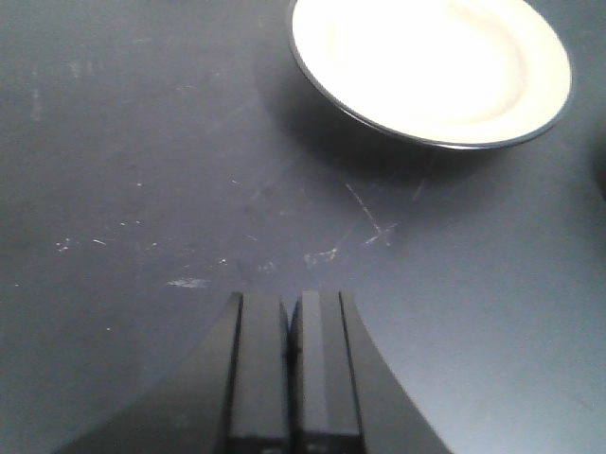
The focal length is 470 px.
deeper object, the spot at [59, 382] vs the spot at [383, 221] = spot at [383, 221]
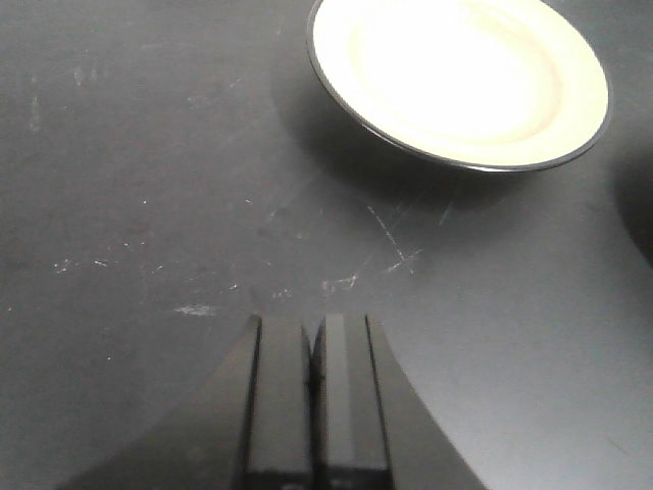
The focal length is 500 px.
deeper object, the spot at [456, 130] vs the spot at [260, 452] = spot at [456, 130]
